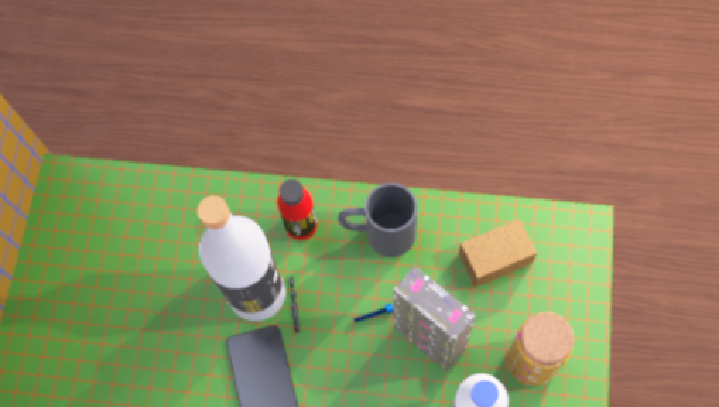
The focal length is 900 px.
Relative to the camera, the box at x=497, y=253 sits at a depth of 1144 millimetres.
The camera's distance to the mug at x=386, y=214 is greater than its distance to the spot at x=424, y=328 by 181 millimetres.
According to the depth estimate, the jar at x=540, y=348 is 1006 millimetres from the camera.
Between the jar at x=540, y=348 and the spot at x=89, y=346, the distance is 581 millimetres.
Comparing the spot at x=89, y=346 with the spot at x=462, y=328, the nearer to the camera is the spot at x=462, y=328.
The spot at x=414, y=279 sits 999 millimetres from the camera.
